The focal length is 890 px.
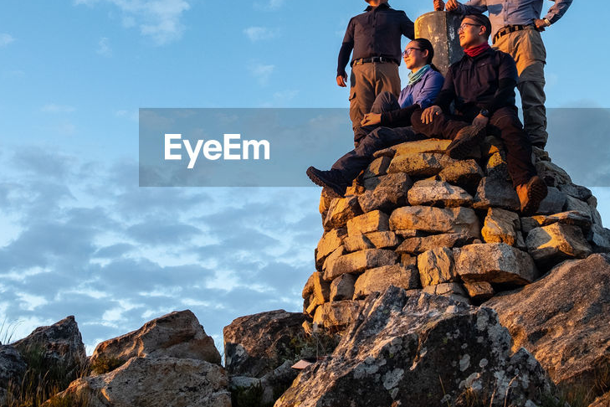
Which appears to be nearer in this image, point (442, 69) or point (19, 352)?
point (19, 352)

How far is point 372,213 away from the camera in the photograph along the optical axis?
11647mm

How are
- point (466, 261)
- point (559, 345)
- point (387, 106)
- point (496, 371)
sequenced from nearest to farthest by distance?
point (496, 371) → point (559, 345) → point (466, 261) → point (387, 106)

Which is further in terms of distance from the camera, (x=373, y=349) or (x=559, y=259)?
(x=559, y=259)

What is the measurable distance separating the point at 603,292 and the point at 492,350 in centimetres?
373

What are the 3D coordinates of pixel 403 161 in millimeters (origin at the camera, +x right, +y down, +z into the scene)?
(1327, -570, 11887)

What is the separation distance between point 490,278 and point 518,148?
173cm

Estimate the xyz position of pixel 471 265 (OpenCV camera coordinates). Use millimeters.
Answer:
(1940, 711, 10391)

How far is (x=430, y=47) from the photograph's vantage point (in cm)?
1252

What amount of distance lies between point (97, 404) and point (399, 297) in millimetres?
3484

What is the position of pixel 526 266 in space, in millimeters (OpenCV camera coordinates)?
(2585, 731, 10404)

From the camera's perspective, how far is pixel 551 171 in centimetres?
1213

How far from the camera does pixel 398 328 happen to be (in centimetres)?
605

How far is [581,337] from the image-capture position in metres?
8.64

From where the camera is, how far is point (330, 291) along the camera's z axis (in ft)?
38.2

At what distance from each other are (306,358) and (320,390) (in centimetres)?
443

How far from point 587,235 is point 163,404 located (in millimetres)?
5789

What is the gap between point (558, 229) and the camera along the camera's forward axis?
10.7 m

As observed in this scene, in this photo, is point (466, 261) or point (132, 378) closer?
point (132, 378)

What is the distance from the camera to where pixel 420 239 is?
1107cm

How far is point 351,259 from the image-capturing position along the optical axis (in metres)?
11.4

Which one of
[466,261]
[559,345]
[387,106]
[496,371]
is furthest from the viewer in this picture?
[387,106]

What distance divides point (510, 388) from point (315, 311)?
612cm
